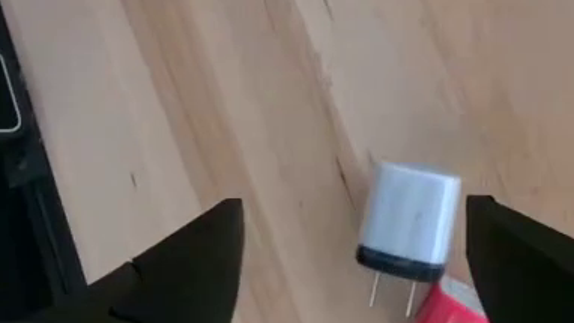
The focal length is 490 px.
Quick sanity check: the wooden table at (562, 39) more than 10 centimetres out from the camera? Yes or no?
Yes.

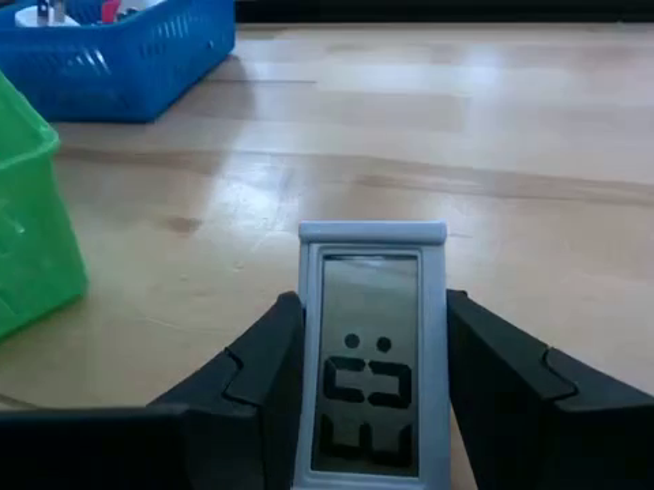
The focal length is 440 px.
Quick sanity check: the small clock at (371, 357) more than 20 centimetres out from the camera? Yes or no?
No.

